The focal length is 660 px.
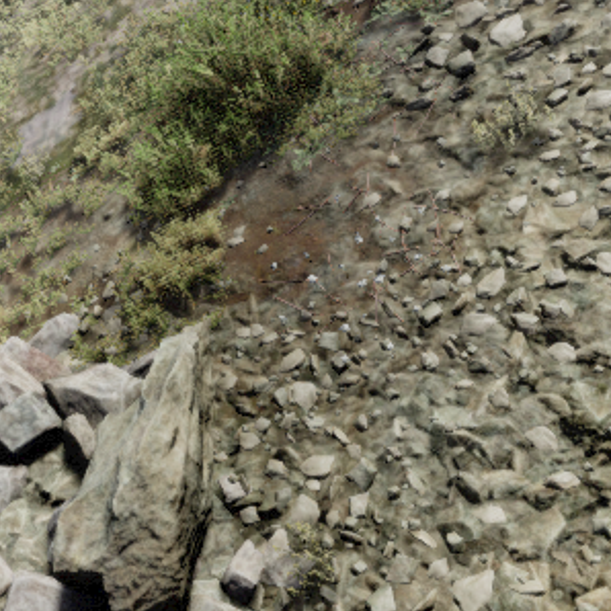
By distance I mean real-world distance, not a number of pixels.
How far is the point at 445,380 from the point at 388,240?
118 centimetres

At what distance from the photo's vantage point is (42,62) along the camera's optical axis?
8213 millimetres

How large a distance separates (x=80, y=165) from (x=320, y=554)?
472cm

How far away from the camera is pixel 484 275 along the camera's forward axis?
4272mm

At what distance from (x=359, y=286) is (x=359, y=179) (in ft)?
3.72

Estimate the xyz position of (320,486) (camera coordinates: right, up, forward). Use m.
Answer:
(0.08, -1.11, 3.88)

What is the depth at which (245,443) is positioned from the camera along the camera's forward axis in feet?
13.8

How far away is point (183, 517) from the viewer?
11.0 feet

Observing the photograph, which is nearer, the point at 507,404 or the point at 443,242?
the point at 507,404

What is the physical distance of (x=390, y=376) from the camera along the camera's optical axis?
409 centimetres

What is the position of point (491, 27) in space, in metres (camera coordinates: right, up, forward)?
(1.36, 2.05, 5.50)

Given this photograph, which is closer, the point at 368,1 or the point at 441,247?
the point at 441,247

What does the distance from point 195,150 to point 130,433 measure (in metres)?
3.11

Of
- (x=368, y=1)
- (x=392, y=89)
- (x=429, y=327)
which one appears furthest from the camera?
(x=368, y=1)

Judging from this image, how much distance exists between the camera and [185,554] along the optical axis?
11.2 ft

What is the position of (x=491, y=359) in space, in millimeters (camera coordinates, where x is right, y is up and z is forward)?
(1059, -345, 3945)

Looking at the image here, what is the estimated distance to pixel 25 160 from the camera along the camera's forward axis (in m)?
7.10

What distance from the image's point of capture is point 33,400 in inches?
176

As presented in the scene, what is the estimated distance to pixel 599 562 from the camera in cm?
316

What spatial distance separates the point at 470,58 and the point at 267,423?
10.2ft

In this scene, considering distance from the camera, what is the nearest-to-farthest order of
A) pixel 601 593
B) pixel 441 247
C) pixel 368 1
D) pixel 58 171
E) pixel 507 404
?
pixel 601 593, pixel 507 404, pixel 441 247, pixel 368 1, pixel 58 171

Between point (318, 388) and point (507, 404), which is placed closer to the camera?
point (507, 404)

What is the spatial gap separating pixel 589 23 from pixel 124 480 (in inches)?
175
